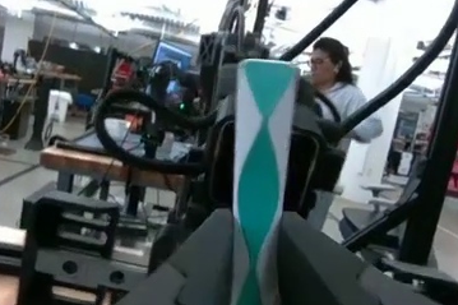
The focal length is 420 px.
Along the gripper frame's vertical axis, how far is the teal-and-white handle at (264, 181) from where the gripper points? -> up 0.7in
